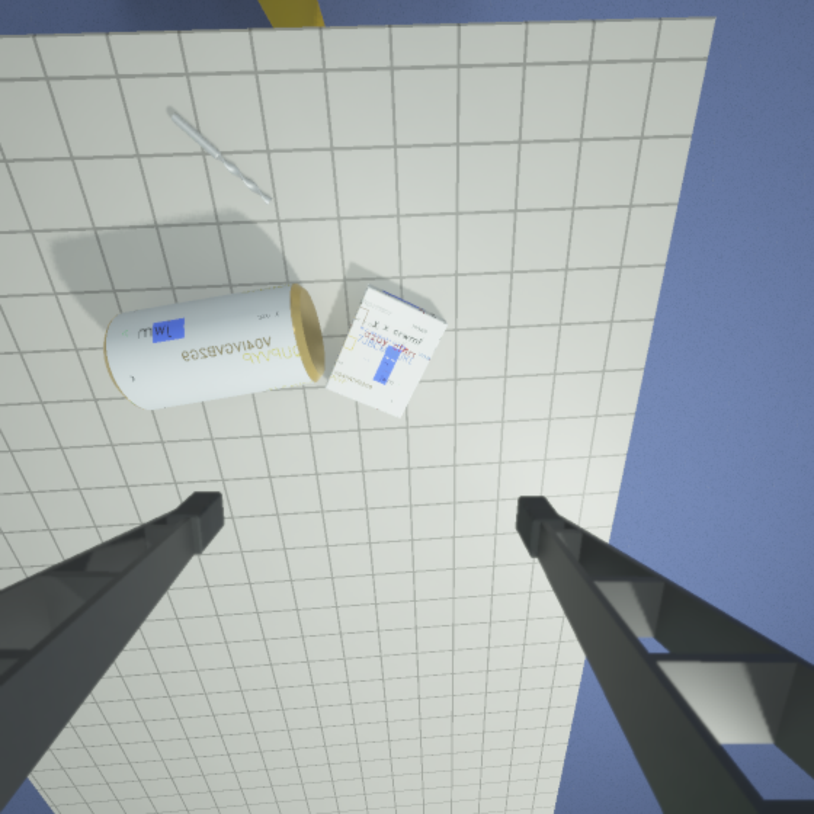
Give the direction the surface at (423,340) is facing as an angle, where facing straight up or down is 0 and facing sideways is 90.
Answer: ~0 deg
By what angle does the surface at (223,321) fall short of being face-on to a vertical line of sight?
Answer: ~40 deg
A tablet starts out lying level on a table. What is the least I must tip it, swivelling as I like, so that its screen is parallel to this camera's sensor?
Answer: ~24 deg
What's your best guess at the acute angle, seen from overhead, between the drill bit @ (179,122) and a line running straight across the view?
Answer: ~42 deg
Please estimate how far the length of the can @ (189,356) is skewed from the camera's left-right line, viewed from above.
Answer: ~9 deg
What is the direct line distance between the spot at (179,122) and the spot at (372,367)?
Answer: ~18.9 centimeters
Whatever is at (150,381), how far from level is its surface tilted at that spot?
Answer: ~10 deg
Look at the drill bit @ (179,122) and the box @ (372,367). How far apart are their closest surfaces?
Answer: ~8.2 centimeters
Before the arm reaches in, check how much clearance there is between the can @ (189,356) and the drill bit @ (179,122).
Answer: ~5.3 centimeters
